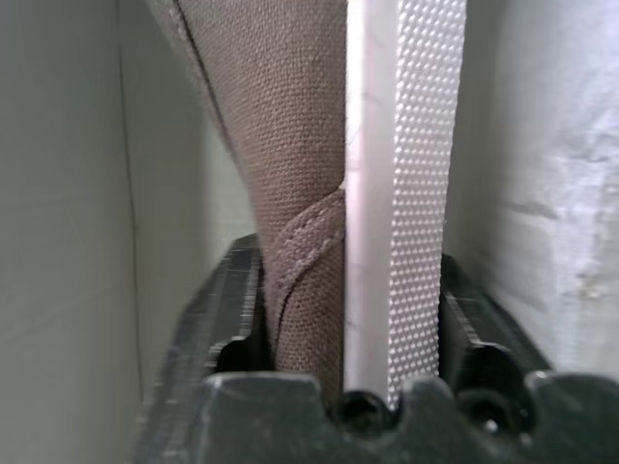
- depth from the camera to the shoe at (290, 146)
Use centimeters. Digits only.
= 6.4
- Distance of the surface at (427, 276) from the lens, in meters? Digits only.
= 0.064
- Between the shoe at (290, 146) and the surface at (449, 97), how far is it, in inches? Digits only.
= 1.1
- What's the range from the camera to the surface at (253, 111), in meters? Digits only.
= 0.067
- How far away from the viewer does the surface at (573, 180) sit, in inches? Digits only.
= 2.5
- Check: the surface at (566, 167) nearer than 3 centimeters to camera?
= No.
